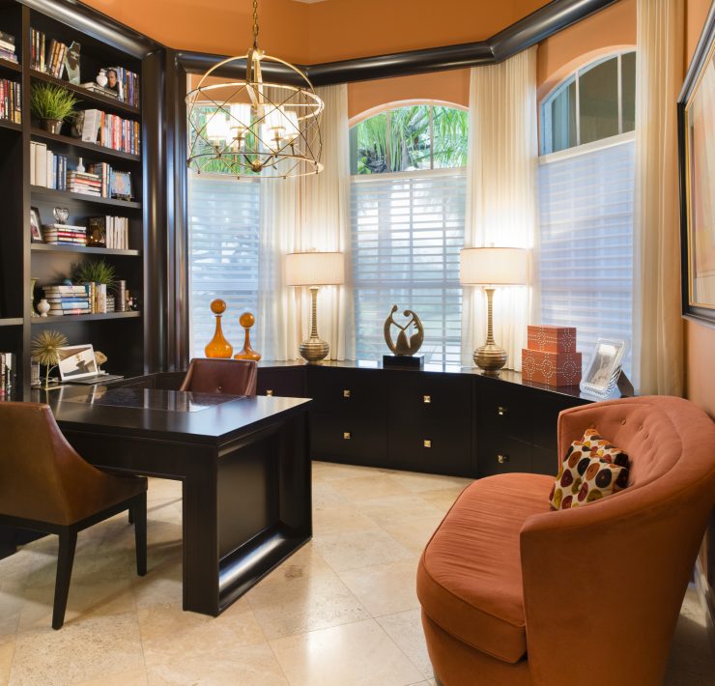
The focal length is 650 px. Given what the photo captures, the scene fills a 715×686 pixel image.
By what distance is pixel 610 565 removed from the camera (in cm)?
164

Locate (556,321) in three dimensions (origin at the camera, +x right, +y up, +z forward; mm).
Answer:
(1353, 148, 4453)

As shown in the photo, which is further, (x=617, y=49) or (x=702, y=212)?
(x=617, y=49)

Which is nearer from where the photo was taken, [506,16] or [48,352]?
[48,352]

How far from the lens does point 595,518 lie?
5.38 feet

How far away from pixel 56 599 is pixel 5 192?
229cm

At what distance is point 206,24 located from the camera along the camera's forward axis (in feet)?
16.2

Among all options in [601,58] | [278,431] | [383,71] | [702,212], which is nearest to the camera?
[702,212]

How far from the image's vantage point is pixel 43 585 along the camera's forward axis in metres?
2.88

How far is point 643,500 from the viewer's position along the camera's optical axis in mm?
1647

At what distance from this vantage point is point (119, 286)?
14.8ft

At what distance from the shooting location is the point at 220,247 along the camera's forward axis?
207 inches

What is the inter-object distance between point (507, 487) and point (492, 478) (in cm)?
15

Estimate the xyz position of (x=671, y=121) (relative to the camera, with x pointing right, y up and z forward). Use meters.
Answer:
(1.57, 1.11, 3.28)

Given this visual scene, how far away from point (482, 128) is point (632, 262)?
1.61 metres

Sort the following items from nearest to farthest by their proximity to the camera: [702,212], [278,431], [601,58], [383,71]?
1. [702,212]
2. [278,431]
3. [601,58]
4. [383,71]

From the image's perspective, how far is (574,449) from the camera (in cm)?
252

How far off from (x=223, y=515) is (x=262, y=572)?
1.04 feet

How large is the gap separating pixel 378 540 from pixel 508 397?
1318mm

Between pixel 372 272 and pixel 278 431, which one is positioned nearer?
pixel 278 431

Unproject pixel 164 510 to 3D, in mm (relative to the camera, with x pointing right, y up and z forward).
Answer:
(-1137, -989, 3855)

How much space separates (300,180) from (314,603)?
3528 mm

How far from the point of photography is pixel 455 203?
5012 mm
